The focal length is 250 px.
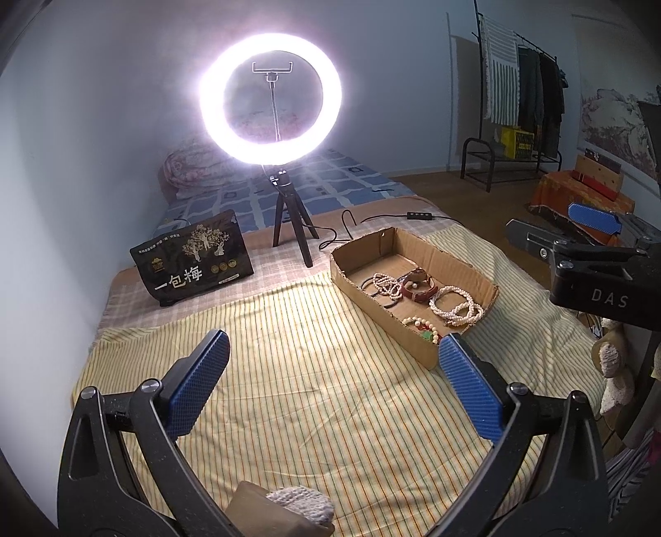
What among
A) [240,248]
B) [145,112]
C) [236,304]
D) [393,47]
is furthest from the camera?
[393,47]

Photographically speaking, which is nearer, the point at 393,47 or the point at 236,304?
the point at 236,304

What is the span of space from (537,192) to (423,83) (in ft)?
4.008

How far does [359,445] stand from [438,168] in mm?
2333

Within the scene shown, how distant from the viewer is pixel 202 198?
1.049 meters

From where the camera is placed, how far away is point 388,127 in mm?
1774

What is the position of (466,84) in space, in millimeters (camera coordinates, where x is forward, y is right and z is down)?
(1655, 1221, -1598)

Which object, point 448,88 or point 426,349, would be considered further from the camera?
point 448,88

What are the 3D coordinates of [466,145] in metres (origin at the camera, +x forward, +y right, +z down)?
(1.710, 1.095, -0.940)

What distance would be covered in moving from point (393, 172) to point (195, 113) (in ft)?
5.146

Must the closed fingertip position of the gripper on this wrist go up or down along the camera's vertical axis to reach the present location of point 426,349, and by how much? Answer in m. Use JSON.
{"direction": "down", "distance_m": 0.078}

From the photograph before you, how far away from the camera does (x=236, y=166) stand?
1113 millimetres

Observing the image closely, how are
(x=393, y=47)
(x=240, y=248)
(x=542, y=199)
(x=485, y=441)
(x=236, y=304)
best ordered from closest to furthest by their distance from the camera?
(x=485, y=441) < (x=236, y=304) < (x=240, y=248) < (x=542, y=199) < (x=393, y=47)

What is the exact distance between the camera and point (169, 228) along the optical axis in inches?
33.03

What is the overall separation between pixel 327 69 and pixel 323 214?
1.383 feet

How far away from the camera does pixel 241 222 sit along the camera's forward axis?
0.777 metres

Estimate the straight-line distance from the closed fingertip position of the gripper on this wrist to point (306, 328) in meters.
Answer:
0.284

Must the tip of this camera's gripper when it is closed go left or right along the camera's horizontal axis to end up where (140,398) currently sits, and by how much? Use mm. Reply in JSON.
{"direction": "left", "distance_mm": 55}

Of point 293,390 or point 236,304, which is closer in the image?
point 293,390

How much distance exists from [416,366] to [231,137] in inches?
18.86

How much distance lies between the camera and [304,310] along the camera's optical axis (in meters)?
0.433

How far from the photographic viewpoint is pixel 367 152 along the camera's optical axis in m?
1.848

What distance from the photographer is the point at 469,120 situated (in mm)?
1866

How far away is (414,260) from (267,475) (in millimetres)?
451

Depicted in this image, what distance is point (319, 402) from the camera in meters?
0.294

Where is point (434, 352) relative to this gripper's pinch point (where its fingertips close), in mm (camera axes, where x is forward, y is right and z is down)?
(154, 128, 79)

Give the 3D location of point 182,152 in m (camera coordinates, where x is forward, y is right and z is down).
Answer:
(0.961, -0.692, -0.505)
